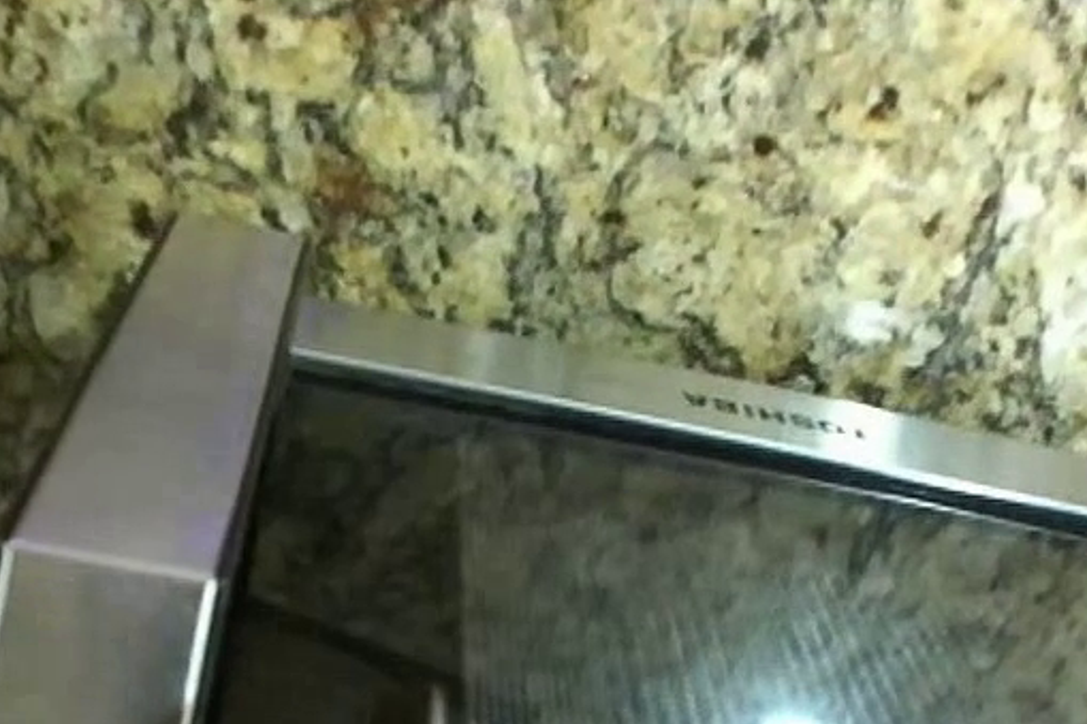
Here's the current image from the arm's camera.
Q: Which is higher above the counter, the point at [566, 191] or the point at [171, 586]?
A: the point at [171, 586]
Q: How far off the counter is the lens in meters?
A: approximately 0.40 m
